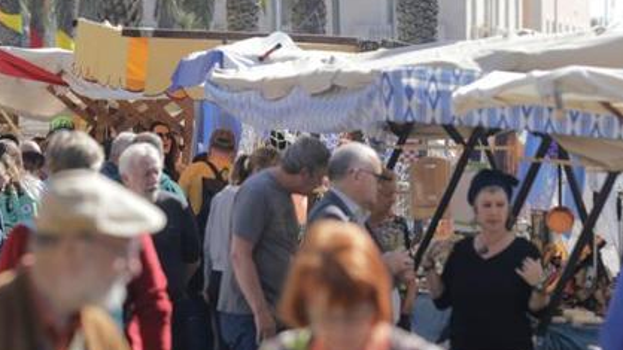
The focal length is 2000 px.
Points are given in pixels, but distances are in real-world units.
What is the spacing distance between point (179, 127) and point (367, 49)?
2.49m

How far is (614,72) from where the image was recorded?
8152 millimetres

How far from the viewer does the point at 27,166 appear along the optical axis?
13.1m

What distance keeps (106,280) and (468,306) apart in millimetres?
4726

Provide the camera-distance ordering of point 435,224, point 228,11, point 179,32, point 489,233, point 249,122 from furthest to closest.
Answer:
1. point 228,11
2. point 179,32
3. point 249,122
4. point 435,224
5. point 489,233

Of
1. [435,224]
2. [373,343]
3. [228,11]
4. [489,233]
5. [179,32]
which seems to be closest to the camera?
[373,343]

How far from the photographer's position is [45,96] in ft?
70.3

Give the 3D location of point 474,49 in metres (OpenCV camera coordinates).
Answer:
(0.86, -0.66, 10.59)

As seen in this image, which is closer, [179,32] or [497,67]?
[497,67]

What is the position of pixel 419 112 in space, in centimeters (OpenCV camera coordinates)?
(52, -30, 975)

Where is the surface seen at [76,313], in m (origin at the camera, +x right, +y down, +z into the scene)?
(-0.52, 0.31, 4.42)

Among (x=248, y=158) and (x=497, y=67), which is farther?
(x=248, y=158)

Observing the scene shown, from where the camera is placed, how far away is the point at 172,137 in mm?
16402

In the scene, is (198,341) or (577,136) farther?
(198,341)

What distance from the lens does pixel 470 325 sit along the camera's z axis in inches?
352

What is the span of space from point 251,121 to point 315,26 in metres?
9.89

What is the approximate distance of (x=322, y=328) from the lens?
454cm

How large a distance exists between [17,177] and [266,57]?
9.76 ft

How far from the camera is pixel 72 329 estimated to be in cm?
442

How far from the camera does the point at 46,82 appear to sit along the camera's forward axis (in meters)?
19.2

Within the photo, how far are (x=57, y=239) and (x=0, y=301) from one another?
0.59 ft

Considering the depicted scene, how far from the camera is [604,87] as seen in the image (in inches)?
314

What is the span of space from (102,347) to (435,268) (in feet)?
15.9
